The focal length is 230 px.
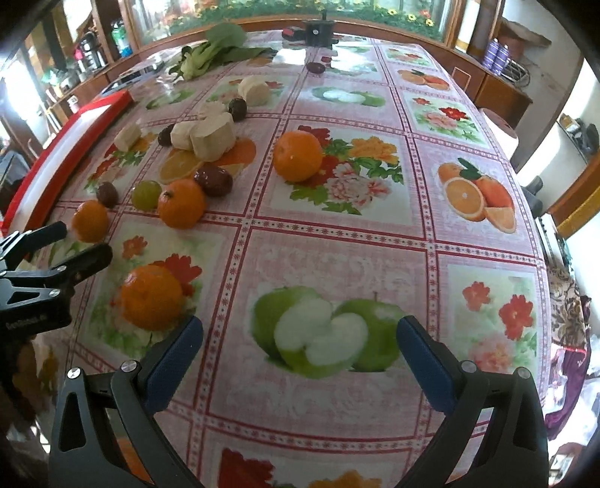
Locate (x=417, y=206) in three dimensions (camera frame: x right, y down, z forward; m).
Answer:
(0.085, -0.031, 0.147)

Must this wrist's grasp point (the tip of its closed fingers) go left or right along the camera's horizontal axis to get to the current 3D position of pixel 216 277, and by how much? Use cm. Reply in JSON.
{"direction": "left", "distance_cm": 4.9}

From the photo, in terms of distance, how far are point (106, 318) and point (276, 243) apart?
13.3 cm

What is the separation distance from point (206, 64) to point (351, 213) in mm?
354

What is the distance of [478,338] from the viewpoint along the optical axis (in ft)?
0.340

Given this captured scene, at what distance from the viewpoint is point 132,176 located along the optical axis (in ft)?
0.555

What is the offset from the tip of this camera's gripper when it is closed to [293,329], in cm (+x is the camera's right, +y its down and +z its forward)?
(-0.4, 0.5, -1.3)

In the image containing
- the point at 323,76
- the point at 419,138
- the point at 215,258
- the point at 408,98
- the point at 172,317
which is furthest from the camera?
the point at 323,76

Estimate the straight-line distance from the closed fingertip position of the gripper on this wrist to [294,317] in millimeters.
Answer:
11

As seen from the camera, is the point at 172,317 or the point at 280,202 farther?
the point at 280,202

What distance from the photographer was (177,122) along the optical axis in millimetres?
201

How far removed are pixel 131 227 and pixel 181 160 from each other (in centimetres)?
7.2

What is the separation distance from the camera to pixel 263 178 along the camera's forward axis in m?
0.161

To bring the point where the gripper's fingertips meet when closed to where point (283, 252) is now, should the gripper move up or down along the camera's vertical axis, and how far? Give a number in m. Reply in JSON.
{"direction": "up", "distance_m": 0.035}

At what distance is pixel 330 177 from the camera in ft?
0.523

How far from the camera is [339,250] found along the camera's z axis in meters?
0.135

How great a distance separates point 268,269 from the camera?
0.430 feet

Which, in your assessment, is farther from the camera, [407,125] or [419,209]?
[407,125]

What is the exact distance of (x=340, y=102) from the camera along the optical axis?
0.682 feet

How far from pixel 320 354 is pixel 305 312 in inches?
0.93

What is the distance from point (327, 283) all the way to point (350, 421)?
7.8 centimetres

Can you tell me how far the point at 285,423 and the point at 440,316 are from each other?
0.104 metres

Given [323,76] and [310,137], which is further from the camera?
[323,76]

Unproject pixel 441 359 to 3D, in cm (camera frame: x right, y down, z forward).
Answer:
(5.3, 4.0, 6.6)

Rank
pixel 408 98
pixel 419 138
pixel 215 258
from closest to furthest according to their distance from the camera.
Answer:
pixel 215 258, pixel 419 138, pixel 408 98

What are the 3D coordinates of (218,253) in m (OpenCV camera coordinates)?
(-0.049, 0.002, 0.136)

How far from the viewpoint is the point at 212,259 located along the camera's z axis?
5.27 inches
